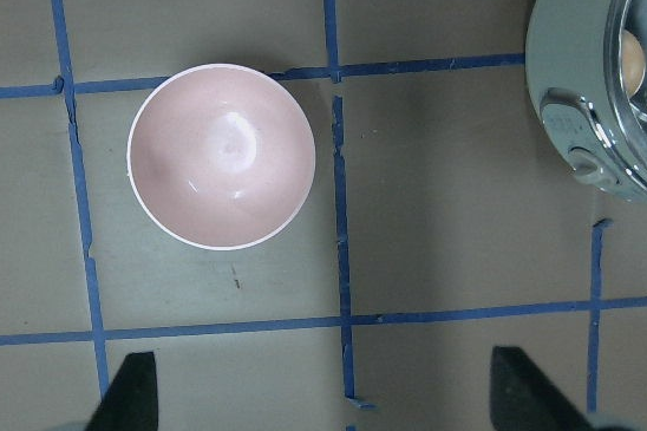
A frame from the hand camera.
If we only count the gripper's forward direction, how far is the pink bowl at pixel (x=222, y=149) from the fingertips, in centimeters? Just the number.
33.6
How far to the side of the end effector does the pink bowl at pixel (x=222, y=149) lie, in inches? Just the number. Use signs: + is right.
-2.4
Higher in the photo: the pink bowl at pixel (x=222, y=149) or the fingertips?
the pink bowl at pixel (x=222, y=149)
